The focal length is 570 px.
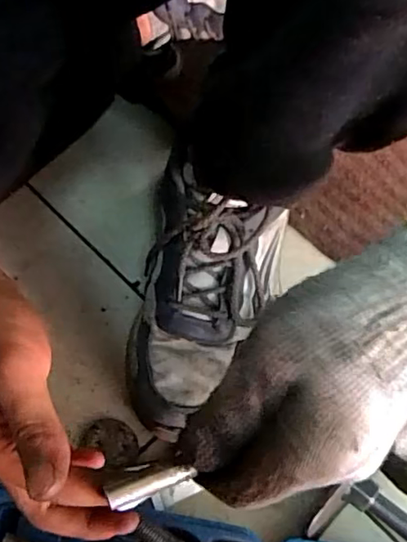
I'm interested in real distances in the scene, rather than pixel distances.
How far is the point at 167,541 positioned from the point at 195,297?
16.2 centimetres

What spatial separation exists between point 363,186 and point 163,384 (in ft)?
0.89

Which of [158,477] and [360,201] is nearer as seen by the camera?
[158,477]

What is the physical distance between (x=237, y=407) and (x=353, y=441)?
0.05 m

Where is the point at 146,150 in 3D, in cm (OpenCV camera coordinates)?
(-5.2, -10.6, 52.9)

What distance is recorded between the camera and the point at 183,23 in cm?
56.0

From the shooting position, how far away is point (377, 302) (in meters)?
0.23

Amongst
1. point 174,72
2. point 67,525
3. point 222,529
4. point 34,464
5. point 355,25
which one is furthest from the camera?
point 174,72

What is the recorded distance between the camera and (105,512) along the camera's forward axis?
0.880 ft

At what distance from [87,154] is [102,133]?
26 mm

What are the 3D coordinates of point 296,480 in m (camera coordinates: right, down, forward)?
(0.037, 0.083, 0.224)

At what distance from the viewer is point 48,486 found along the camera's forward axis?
212mm

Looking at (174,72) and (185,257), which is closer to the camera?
(185,257)

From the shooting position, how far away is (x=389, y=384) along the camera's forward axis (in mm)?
226

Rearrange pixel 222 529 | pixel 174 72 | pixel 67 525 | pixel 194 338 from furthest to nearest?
pixel 174 72, pixel 194 338, pixel 222 529, pixel 67 525

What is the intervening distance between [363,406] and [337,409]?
10 mm

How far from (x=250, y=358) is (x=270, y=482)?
5.1 cm

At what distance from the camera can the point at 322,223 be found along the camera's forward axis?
1.677ft

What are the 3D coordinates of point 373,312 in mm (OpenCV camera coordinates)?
(65, 17, 230)

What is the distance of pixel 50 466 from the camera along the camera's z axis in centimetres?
21.6

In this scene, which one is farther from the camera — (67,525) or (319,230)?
(319,230)

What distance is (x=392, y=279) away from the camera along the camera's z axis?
23.6 cm

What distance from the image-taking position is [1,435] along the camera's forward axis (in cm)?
23.9
